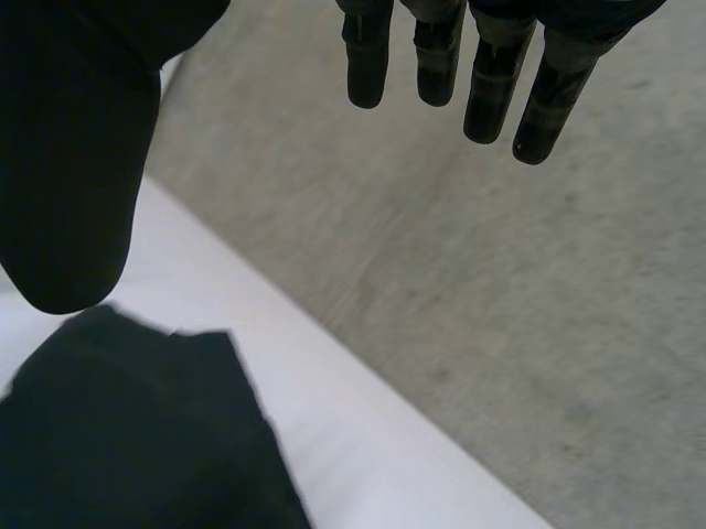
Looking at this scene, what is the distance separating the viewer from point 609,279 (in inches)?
23.66

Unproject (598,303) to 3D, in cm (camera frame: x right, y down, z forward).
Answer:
(35.1, 6.0, 60.7)

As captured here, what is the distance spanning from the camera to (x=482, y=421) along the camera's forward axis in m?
0.673

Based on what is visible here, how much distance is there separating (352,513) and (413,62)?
25.38 inches

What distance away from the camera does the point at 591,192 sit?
1.994 ft

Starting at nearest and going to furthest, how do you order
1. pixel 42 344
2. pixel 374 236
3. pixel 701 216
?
pixel 42 344, pixel 701 216, pixel 374 236

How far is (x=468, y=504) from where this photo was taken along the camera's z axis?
21.97 inches

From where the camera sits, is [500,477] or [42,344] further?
[500,477]

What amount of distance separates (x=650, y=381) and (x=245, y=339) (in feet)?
1.816

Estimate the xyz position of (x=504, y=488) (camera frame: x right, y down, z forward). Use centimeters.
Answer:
(23.4, 34.4, 64.9)

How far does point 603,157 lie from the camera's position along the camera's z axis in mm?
602

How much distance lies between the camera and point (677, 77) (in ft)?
1.857

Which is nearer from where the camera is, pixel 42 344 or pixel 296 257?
pixel 42 344

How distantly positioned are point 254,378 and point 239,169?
0.462 m

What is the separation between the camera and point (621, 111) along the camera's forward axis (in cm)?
59.1

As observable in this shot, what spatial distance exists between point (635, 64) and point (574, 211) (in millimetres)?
210

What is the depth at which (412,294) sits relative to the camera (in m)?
0.715

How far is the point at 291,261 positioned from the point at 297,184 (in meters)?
0.142

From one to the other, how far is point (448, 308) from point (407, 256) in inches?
4.18

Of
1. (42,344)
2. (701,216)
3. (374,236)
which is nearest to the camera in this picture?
(42,344)

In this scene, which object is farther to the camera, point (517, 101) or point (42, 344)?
point (517, 101)

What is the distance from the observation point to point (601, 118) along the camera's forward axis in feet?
1.973

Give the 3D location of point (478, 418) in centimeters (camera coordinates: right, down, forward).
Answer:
(20.2, 24.6, 67.6)
